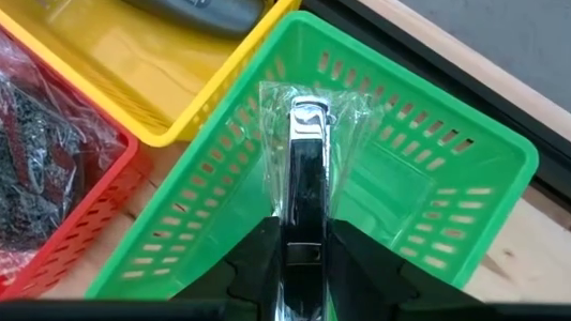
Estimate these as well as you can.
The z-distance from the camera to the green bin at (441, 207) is 17.2cm.
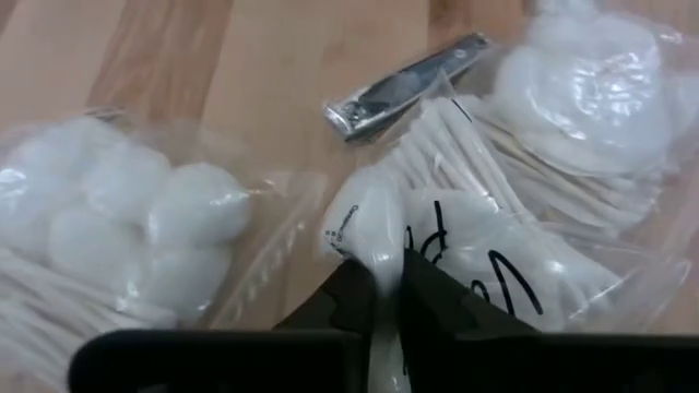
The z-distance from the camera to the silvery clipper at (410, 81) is 14.0cm.
